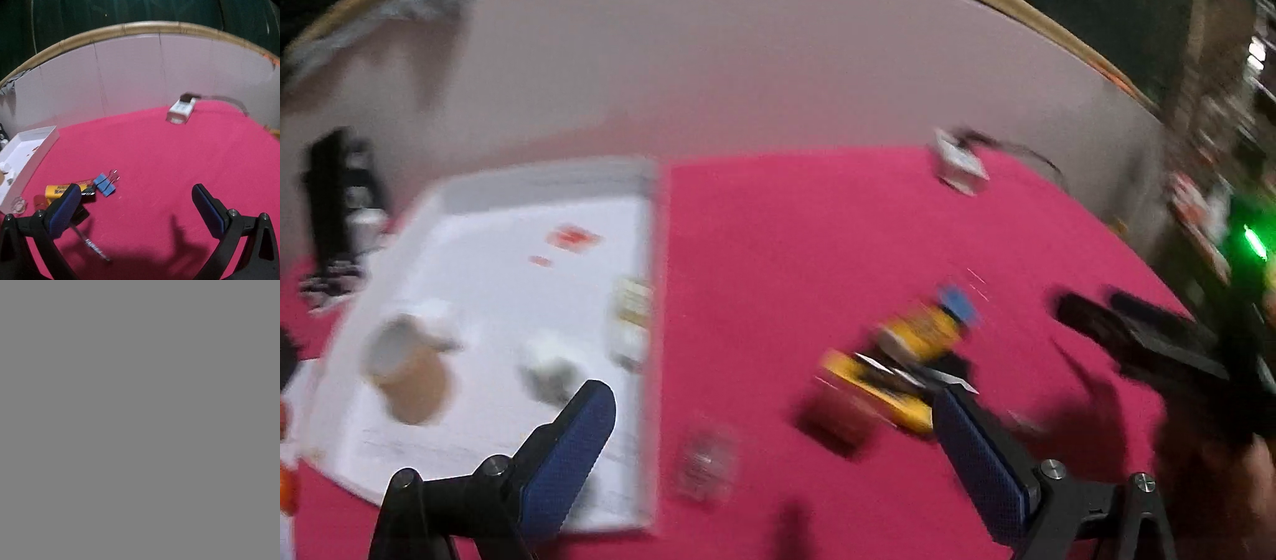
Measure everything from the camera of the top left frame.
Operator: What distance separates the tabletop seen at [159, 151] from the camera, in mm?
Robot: 258
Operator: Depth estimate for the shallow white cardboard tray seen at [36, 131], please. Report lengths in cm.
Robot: 36.7
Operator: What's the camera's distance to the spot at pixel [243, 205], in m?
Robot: 0.130
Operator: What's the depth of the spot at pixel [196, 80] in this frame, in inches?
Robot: 15.6
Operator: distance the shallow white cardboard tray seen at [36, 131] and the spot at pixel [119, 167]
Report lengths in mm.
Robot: 364
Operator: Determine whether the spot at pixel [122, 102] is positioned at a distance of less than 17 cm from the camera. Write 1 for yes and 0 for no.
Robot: 0
